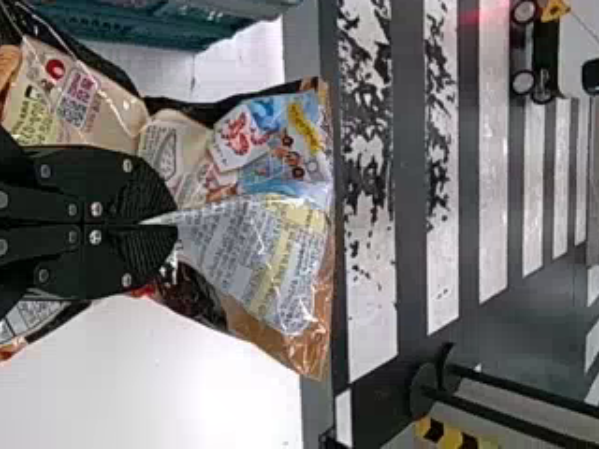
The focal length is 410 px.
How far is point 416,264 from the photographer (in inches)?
89.02

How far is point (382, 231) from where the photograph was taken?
2.016 meters

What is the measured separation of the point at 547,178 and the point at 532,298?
117.4 cm

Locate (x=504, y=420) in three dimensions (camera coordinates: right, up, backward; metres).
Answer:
(0.997, -0.953, -1.954)

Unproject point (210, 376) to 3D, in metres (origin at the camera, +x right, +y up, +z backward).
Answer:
(-0.106, -0.183, -0.487)

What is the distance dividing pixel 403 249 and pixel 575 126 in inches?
147.28

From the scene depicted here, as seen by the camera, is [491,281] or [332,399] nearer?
[332,399]

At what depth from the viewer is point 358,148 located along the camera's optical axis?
1.851 meters

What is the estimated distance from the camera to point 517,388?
2.293m

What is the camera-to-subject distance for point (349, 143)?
1807 millimetres

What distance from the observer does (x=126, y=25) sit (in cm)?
36.3

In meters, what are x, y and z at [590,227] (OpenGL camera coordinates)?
(3.848, -0.036, -5.284)

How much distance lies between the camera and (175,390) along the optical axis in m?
0.456

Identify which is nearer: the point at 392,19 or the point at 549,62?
the point at 392,19

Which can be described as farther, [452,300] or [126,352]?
[452,300]

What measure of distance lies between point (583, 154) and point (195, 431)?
5.742 meters

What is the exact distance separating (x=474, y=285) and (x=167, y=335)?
2762mm

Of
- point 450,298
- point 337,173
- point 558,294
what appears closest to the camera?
point 337,173

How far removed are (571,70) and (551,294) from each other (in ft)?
7.942

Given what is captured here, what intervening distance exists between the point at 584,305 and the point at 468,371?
13.263 ft

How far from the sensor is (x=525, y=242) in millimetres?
3535

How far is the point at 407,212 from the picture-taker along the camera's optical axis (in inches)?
85.14

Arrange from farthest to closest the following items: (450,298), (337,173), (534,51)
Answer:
1. (534,51)
2. (450,298)
3. (337,173)
